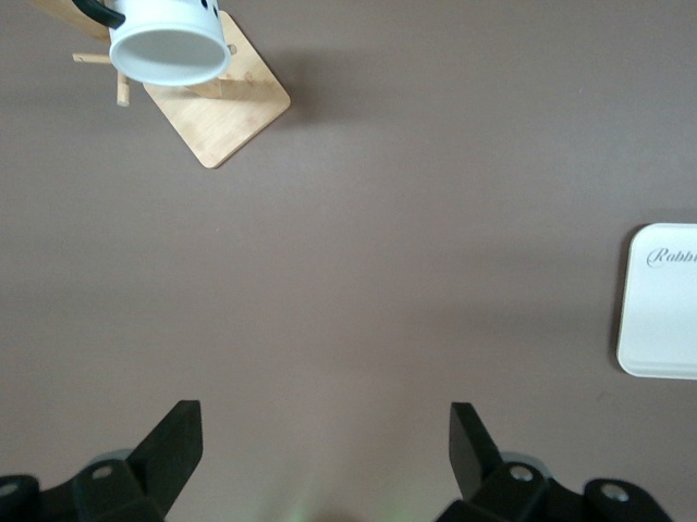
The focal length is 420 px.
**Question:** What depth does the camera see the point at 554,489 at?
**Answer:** Its depth is about 10.3 centimeters.

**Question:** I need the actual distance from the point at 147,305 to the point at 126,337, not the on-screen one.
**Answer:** I'd say 6.9 centimeters.

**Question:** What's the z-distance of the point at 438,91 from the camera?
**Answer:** About 57.7 centimeters.

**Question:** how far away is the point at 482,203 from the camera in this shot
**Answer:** I'd say 59.5 centimeters.

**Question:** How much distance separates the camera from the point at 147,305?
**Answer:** The depth is 66.7 centimeters.

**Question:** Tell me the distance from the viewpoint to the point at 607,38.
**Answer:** That's 54.7 centimeters.

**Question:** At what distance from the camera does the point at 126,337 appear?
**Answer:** Depth: 67.9 centimeters.

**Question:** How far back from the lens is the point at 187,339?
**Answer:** 67.0 centimeters or so.

